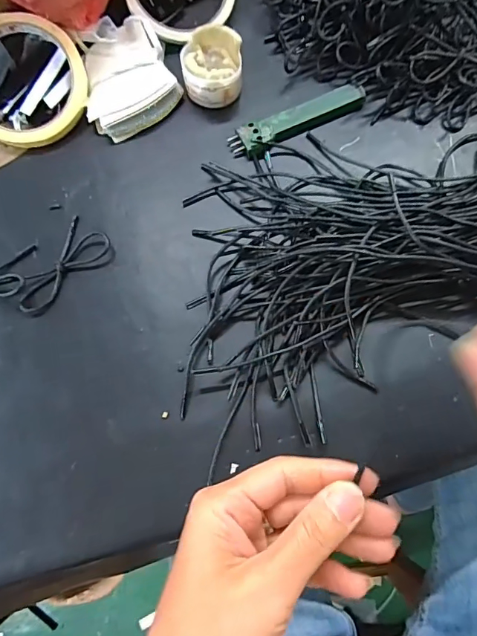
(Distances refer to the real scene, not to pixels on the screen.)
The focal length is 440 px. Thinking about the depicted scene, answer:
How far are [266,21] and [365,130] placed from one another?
0.431 feet

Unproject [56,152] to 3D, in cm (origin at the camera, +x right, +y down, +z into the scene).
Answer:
(-13.9, -12.6, 33.3)

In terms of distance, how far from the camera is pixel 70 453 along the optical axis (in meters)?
0.266

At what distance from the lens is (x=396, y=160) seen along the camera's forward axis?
1.060ft

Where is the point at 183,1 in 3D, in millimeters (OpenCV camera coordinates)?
(-47, -272, 375)

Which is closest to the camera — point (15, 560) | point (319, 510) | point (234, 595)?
point (234, 595)

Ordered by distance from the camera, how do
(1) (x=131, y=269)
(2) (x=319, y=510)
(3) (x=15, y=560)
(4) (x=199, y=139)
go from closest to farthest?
(2) (x=319, y=510) < (3) (x=15, y=560) < (1) (x=131, y=269) < (4) (x=199, y=139)

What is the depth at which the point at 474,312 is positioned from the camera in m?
0.302

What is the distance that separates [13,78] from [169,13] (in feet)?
0.461

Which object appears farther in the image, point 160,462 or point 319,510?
point 160,462

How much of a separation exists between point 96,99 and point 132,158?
52 mm

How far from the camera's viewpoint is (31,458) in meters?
0.267

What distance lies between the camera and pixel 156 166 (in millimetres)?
331

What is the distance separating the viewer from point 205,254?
30.7 cm

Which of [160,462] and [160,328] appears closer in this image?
[160,462]

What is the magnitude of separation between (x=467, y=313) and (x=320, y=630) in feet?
0.880

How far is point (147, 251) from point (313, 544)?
0.703ft

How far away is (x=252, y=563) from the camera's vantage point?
0.171 m

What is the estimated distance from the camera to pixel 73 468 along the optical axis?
263 millimetres

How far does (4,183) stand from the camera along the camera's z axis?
1.077 ft

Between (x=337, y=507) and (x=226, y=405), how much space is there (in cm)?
10.5

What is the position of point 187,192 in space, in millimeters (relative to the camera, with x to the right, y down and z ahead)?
(-38, -94, 324)

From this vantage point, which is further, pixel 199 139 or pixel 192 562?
pixel 199 139
